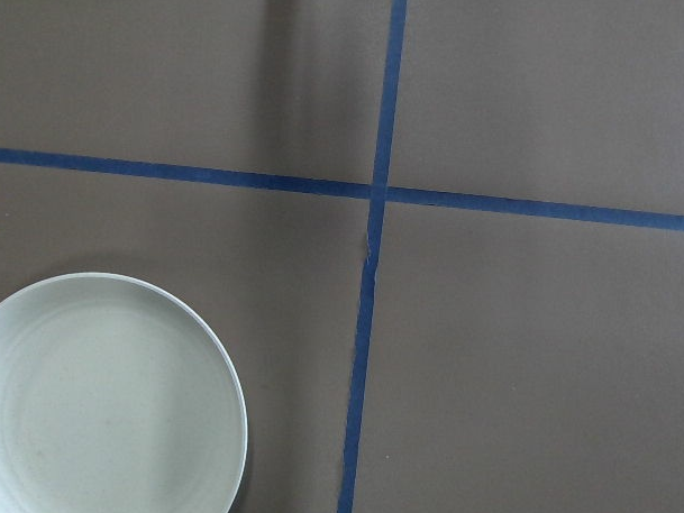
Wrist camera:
What's the distance to the plate at [101, 402] from the camera position? A rough figure will do.

Approx. 36 centimeters.

Quick one: depth of the spot at pixel [66, 475]? A rough figure will do.

Approx. 36 centimeters.

Give me the depth of the spot at pixel [200, 318]. A rough figure will do.

Approx. 34 centimeters.

